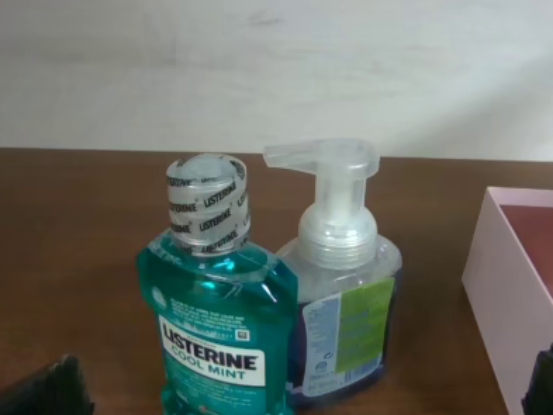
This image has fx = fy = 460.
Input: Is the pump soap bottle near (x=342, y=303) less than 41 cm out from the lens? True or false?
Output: True
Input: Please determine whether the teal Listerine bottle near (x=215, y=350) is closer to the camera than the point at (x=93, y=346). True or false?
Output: True
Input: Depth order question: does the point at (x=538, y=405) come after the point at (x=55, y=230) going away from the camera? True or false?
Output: False
